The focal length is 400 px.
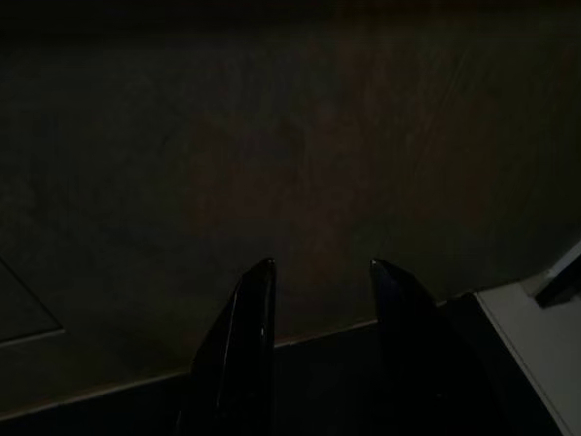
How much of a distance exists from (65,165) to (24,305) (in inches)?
9.48

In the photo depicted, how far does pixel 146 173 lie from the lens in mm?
395

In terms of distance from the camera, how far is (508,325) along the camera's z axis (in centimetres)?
94.0

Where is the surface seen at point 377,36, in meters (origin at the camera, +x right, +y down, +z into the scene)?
(0.081, -0.169, 0.359)

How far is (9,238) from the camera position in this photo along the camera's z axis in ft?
1.323

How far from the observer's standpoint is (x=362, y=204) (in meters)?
0.552

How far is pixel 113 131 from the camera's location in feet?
1.146

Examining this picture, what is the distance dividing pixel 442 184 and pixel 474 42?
222 mm

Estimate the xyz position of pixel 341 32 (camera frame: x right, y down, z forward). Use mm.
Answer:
(45, -166, 345)

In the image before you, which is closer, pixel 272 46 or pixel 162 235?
pixel 272 46

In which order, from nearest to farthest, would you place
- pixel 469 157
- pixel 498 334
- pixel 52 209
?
pixel 52 209 → pixel 469 157 → pixel 498 334

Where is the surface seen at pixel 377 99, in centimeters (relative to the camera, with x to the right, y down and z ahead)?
(9.3, -12.7, 41.6)

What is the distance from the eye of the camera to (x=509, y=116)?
0.505 metres

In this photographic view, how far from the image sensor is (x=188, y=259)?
0.521 m

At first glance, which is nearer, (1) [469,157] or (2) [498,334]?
(1) [469,157]

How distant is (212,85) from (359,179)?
239 mm

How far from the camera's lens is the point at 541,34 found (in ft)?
1.370

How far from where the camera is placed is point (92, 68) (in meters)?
0.304

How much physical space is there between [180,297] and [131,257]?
0.127 m

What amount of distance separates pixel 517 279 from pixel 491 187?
1.699 ft

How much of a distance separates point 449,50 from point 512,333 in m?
0.787

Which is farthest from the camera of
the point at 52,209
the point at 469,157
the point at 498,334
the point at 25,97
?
the point at 498,334

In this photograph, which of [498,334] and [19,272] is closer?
[19,272]
